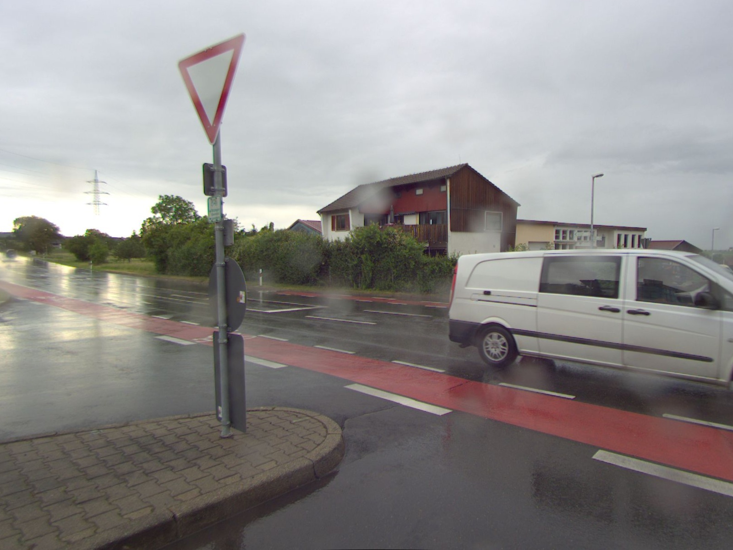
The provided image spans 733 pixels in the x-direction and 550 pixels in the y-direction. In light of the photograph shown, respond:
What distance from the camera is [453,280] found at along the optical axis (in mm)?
7813

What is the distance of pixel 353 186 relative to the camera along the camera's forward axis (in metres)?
42.7

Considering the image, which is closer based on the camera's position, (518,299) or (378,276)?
(518,299)

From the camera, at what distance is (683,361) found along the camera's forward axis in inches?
215

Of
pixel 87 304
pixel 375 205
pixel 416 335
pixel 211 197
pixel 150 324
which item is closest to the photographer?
pixel 211 197

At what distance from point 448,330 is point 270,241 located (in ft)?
81.4

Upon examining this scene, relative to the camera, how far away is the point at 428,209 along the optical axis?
38416 millimetres

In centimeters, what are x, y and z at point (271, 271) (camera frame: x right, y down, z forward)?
(-656, -27, 3167)

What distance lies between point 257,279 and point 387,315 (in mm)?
11216

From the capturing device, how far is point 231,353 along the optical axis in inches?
309

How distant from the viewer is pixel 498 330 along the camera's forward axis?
7186 mm

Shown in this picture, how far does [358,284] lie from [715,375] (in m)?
21.5

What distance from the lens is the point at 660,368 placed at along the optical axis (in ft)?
18.3

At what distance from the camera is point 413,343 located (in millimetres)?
8406

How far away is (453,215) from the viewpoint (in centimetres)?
3211

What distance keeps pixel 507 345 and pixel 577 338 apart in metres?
1.10

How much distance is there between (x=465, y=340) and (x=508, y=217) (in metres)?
30.0

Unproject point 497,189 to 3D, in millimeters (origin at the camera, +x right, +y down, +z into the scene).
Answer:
(10145, -6321, 34566)

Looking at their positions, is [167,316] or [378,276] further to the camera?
[378,276]

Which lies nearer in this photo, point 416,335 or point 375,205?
point 416,335

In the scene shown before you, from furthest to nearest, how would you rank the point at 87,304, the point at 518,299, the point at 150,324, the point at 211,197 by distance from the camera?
the point at 87,304
the point at 150,324
the point at 518,299
the point at 211,197

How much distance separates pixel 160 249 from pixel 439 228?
1082 inches

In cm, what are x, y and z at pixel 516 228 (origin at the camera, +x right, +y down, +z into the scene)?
(1233, -369, 3661)
